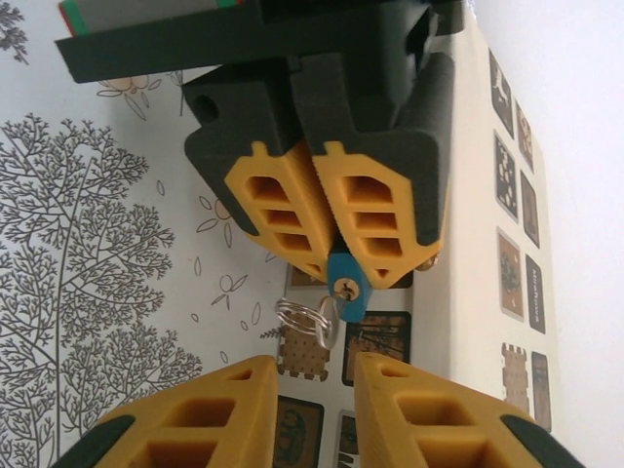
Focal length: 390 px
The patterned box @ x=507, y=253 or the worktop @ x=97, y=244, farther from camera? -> The patterned box.
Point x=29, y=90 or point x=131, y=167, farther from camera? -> Point x=131, y=167.
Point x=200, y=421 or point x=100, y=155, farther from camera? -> Point x=100, y=155.
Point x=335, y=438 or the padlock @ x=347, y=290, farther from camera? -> Point x=335, y=438.
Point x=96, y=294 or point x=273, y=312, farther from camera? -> Point x=273, y=312.
